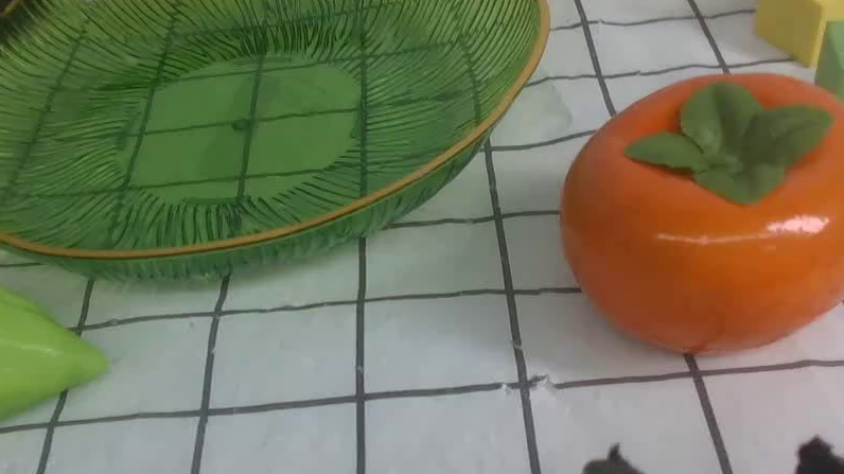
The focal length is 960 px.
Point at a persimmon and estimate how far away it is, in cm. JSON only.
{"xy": [720, 216], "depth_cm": 23.9}
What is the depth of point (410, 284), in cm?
31.4
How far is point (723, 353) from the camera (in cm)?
27.4
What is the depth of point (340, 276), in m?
0.322
